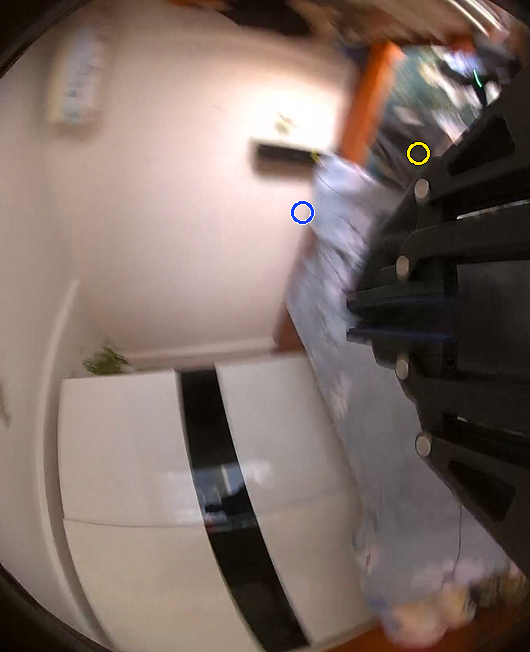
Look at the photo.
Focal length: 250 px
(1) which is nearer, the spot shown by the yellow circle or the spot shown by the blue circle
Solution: The spot shown by the yellow circle.
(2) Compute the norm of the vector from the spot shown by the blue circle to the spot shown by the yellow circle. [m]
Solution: Roughly 1.608 meters.
